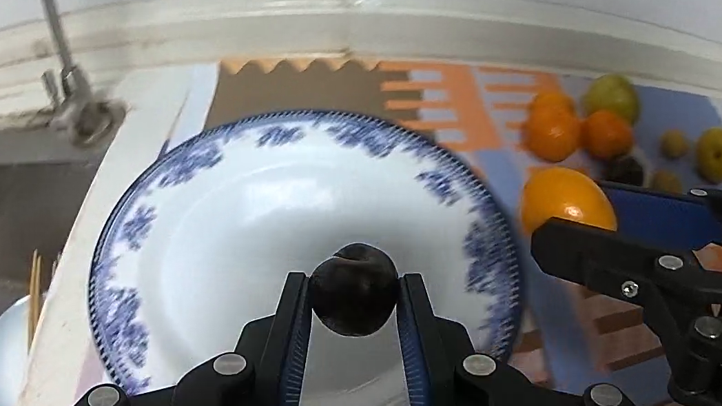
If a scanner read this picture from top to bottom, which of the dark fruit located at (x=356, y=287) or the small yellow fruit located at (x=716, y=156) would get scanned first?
the small yellow fruit

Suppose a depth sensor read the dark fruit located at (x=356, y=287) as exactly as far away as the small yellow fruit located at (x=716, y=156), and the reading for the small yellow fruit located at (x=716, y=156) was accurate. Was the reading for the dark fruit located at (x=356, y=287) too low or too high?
too high

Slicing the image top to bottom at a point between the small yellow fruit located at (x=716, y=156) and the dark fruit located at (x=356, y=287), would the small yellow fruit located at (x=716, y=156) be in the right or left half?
right

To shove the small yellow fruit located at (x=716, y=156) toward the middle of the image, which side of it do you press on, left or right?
right

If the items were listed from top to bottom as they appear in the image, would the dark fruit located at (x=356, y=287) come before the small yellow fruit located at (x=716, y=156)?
no

